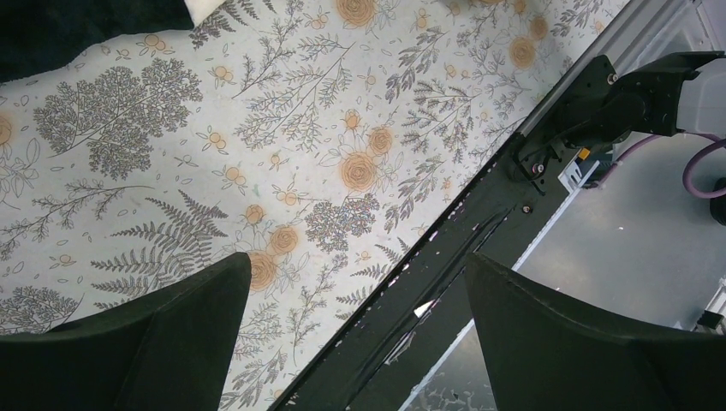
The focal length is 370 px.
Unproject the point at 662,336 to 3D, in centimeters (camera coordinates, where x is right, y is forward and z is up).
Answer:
(5.0, 6.1, -2.1)

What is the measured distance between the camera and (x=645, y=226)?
56.5 cm

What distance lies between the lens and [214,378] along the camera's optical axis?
112 millimetres

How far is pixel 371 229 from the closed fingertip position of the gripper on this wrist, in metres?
0.259

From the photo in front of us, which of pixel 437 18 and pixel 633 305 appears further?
pixel 633 305

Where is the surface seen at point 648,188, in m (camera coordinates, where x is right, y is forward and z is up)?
(0.435, 0.558, 0.032)

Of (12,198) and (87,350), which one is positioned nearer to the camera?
(87,350)

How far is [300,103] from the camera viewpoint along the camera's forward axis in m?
0.369

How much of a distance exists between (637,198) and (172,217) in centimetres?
62.8

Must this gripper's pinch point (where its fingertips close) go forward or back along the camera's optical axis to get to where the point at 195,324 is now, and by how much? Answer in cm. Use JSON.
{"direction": "back", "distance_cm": 5.0}

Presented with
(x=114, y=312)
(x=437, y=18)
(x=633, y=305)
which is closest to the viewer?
(x=114, y=312)

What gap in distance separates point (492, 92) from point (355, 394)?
1.284 feet

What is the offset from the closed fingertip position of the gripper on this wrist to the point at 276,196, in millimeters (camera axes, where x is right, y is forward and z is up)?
(-86, 221, 32)

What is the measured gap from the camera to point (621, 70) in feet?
1.682

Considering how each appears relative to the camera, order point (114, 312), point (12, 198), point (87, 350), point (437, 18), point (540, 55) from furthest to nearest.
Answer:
point (540, 55) > point (437, 18) > point (12, 198) > point (114, 312) > point (87, 350)

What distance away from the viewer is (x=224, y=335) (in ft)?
0.392

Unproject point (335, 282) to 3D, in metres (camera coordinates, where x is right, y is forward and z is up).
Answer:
(-0.032, 0.400, -0.080)

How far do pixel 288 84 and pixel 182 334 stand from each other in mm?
313

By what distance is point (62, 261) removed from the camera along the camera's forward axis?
0.313m

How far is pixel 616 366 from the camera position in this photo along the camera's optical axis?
0.202ft

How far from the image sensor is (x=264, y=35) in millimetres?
350

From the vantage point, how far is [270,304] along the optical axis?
37.9 centimetres

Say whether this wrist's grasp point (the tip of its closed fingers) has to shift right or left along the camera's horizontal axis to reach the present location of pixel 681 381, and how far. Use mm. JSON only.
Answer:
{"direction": "right", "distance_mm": 48}

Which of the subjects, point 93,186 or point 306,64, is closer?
point 93,186

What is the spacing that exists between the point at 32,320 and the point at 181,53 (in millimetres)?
263

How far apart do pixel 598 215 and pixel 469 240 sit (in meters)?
0.220

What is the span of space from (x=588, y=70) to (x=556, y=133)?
102 millimetres
